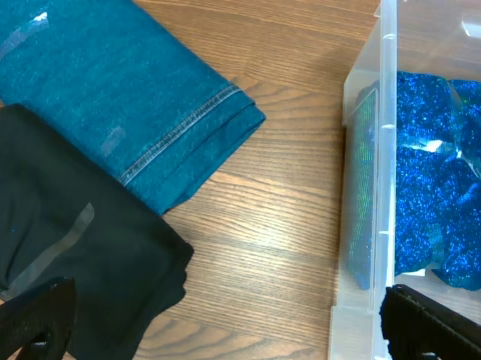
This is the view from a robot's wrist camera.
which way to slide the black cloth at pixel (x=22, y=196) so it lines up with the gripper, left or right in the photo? Right.
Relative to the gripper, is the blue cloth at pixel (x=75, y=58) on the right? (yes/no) No.
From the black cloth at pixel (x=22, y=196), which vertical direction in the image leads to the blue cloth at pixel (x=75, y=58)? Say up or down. Up.
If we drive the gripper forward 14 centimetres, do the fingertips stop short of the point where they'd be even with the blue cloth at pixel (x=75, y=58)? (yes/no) Yes.
